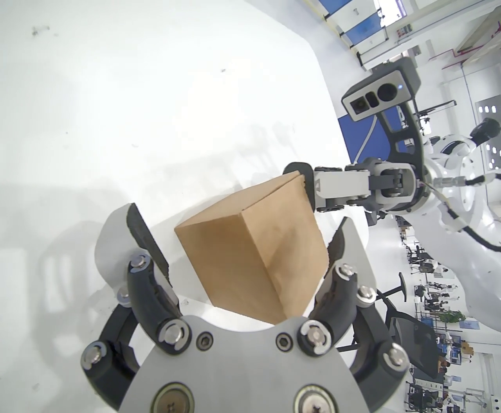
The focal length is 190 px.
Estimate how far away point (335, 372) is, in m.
0.050
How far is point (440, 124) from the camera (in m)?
3.848
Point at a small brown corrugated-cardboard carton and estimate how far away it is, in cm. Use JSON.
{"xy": [256, 251], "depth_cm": 10.2}
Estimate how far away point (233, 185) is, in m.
0.213
